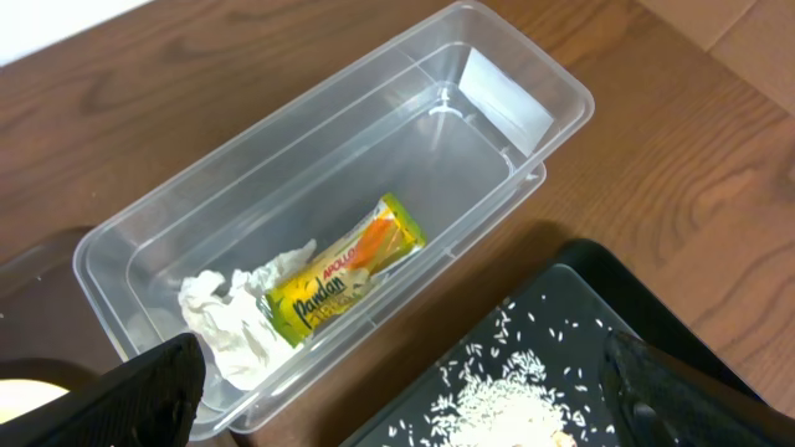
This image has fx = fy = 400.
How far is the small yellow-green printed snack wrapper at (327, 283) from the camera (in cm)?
30.3
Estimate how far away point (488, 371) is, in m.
0.299
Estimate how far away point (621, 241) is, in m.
0.351
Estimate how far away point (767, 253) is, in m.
0.354
